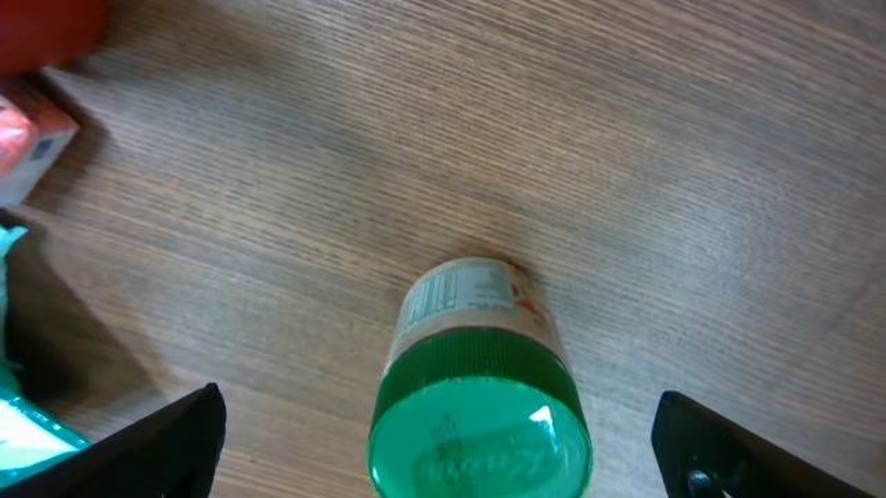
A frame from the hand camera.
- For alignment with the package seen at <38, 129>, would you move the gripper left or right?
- left
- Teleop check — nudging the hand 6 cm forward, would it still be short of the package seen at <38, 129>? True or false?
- true
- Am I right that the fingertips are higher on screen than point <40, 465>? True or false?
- true
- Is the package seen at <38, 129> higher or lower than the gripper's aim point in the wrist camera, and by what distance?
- 4 cm up
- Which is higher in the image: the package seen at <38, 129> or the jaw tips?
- the package seen at <38, 129>
